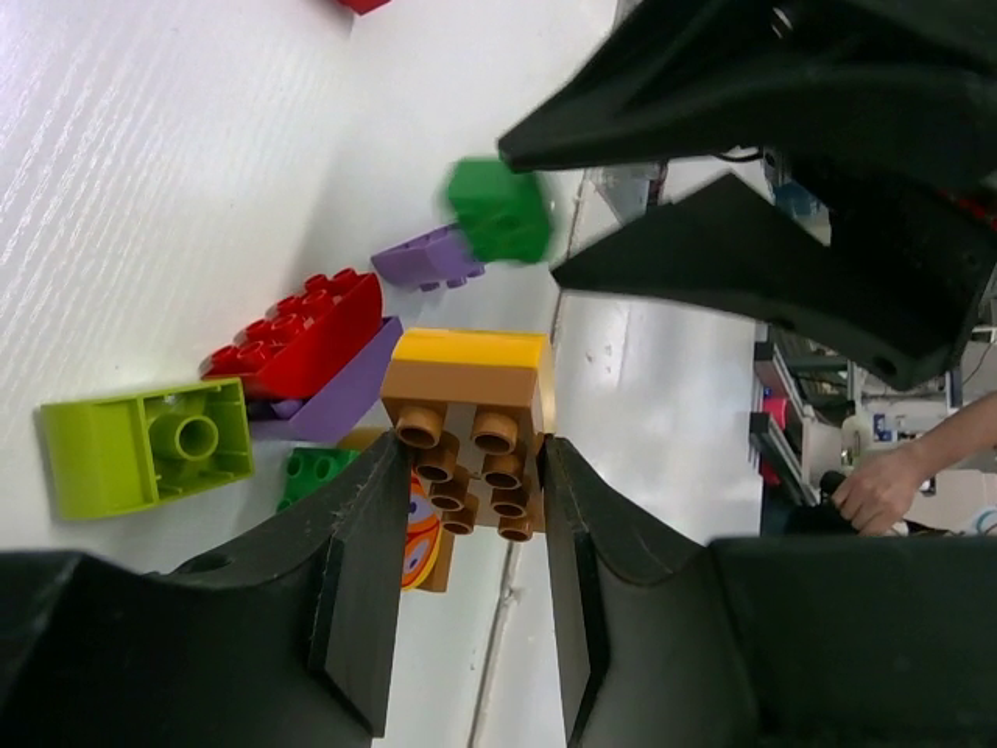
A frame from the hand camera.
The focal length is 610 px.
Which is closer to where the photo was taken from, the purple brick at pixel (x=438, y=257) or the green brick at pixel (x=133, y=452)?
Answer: The closer one is the green brick.
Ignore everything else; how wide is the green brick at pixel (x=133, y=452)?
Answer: Just about 31 millimeters.
